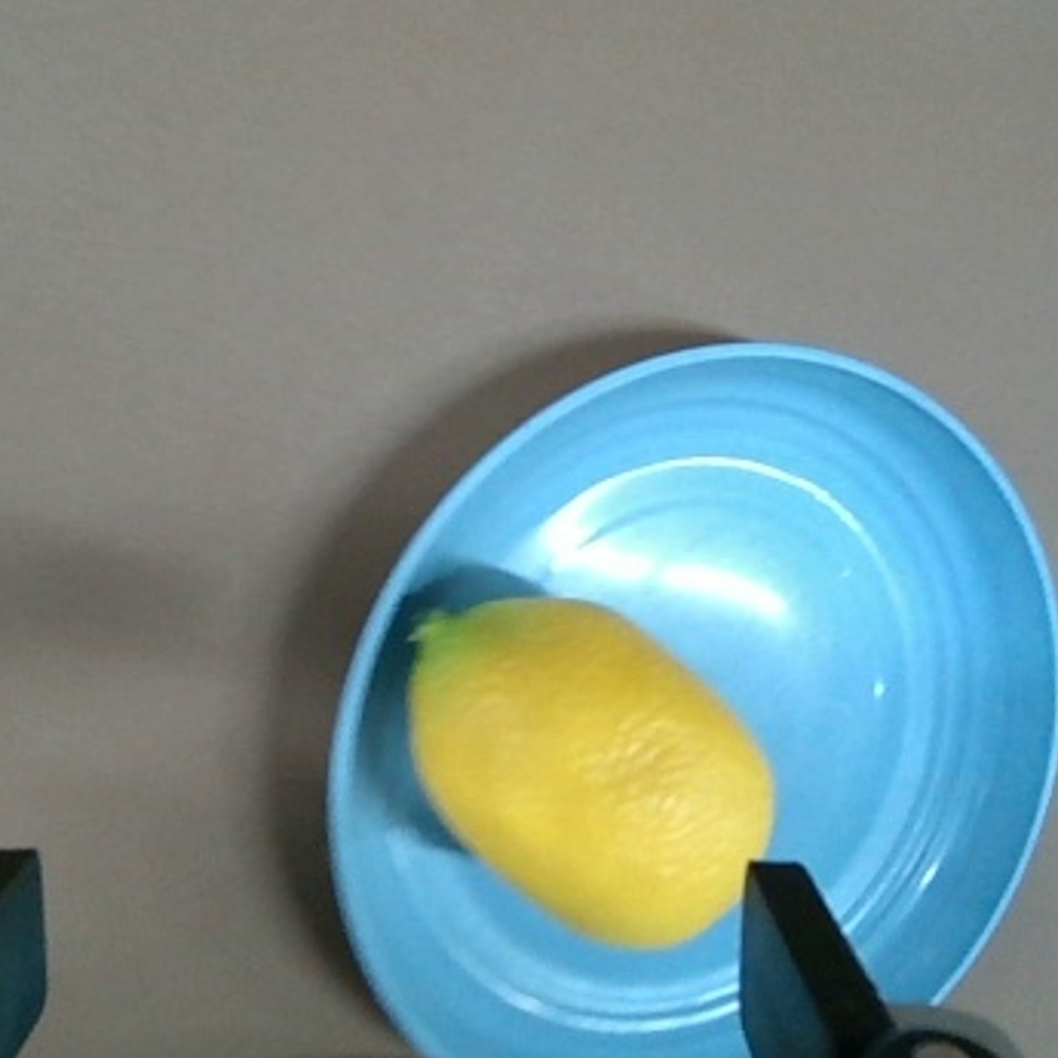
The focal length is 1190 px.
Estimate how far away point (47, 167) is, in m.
0.24
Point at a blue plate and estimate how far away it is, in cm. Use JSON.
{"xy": [777, 507], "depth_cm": 30.1}
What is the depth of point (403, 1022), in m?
0.26
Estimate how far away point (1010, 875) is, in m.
0.32
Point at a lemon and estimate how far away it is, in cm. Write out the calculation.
Position in the image: (578, 759)
Opposite edges: (491, 863), (671, 654)
Size in pixels = sqrt((671 - 491)^2 + (863 - 654)^2) = 276 px
Real size: about 5.6 cm
Distance = focal length * real size / size in pixels = 1190 * 5.6 / 276 = 24.1 cm
